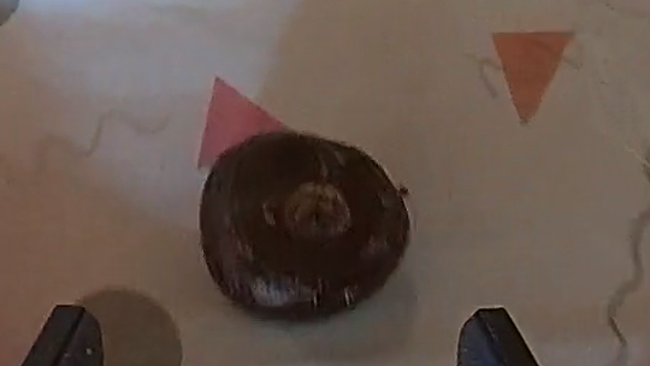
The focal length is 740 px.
The dark brown round fruit located at (306, 229) — how wide is it in reality? (Unit: cm)

4.5 cm.

What's the depth of the dark brown round fruit located at (306, 229) in this frame? (Unit: cm)

15.3 cm.

